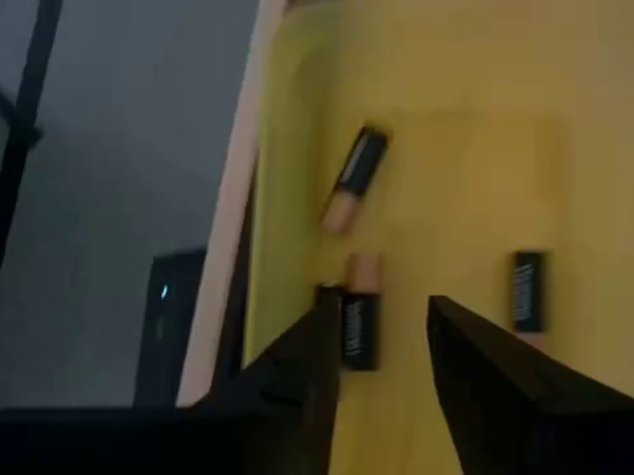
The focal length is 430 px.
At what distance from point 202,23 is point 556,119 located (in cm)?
115.1

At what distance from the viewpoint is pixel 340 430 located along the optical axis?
0.178 m

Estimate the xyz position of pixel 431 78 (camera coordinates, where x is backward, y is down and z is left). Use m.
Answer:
(-0.188, -0.071, -0.051)

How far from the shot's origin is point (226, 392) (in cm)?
6.2

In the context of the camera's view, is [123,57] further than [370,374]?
Yes

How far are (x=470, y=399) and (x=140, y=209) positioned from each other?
3.793 ft

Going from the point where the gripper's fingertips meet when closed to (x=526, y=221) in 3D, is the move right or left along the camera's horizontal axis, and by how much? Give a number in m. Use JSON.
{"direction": "right", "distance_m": 0.070}

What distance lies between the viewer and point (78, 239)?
3.803 ft

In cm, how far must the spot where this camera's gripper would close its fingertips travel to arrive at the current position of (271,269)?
4.8

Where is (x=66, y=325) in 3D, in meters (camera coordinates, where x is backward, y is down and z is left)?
(-1.138, 0.227, 0.642)

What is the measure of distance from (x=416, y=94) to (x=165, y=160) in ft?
3.397

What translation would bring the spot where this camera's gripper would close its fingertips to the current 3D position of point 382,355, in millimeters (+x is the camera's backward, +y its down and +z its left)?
(-71, 30, -10)

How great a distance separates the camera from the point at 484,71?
0.602 feet

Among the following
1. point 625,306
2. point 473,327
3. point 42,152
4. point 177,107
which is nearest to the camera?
point 473,327

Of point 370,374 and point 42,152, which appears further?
point 42,152

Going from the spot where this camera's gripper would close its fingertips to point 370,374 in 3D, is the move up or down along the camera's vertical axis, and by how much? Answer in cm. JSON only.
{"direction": "down", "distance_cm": 3.8}

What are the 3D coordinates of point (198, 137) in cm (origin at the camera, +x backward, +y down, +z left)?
(-110.7, -25.2, 29.7)

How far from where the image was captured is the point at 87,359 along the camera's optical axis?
1.113 meters

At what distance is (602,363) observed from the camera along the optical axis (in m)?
0.162

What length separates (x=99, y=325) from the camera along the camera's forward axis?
43.93 inches

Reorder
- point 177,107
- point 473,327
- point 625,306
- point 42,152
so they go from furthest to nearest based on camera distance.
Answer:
point 42,152 → point 177,107 → point 625,306 → point 473,327

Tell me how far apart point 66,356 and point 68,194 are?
0.424 meters

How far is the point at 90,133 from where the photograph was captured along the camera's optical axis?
46.55 inches

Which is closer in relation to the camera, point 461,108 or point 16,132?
point 461,108

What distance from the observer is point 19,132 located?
1.247m

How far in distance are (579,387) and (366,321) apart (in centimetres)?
11.6

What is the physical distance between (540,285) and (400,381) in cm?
6.9
